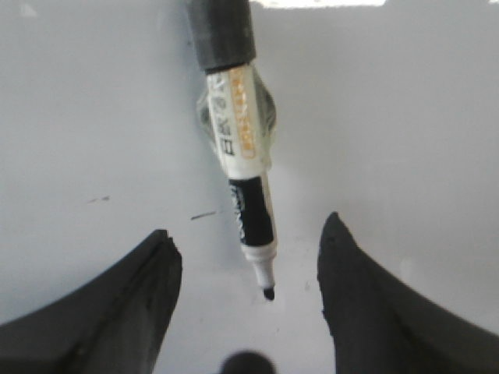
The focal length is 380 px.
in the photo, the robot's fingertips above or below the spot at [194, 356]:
above
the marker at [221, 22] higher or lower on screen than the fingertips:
higher
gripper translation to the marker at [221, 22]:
left by 0 inches, up by 3 inches and forward by 1 inch
